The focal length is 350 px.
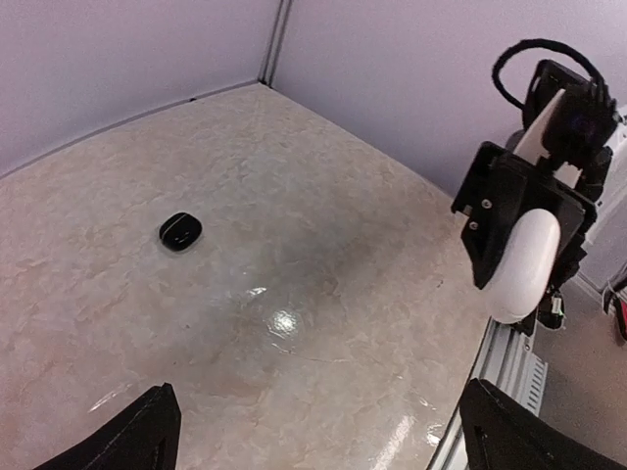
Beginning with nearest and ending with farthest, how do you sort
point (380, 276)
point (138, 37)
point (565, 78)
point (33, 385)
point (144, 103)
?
point (565, 78), point (33, 385), point (380, 276), point (138, 37), point (144, 103)

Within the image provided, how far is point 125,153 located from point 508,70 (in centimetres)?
71.9

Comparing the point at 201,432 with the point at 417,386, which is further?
the point at 417,386

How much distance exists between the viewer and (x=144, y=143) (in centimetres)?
53.8

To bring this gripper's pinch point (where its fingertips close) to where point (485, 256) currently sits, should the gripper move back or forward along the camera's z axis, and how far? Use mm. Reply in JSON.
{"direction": "forward", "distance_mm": 96}

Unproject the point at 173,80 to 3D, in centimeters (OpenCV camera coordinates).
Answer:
(-29.7, -32.8, 64.2)

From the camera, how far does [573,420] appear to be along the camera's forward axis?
366 millimetres

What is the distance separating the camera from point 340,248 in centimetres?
48.8

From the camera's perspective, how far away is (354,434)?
1.020ft

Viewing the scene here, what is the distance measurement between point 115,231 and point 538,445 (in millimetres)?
465

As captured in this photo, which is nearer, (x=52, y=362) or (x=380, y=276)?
(x=52, y=362)

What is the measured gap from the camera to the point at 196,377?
1.020ft

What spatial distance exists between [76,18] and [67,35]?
32mm

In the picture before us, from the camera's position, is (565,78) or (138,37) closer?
(565,78)

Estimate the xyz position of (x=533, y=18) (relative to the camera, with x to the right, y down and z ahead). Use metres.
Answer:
(0.411, -0.409, 0.468)

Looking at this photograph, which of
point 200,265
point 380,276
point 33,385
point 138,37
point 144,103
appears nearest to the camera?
point 33,385

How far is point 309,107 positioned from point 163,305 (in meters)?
0.676

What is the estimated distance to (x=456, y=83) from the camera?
63.0 centimetres

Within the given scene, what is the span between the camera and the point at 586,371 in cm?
43.8

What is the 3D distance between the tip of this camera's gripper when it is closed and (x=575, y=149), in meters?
0.190

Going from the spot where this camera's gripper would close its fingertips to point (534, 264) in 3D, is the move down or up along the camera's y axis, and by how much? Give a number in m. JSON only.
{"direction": "up", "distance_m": 0.037}

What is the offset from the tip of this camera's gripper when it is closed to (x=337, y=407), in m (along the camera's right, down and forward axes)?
(0.023, 0.127, 0.234)

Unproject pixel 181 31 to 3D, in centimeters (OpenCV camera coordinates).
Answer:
(-26.4, -40.7, 57.3)

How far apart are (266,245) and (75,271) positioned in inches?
9.83

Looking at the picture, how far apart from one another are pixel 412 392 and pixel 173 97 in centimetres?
70.9

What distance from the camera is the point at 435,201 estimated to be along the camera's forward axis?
0.646 metres

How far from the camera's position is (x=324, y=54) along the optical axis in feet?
2.510
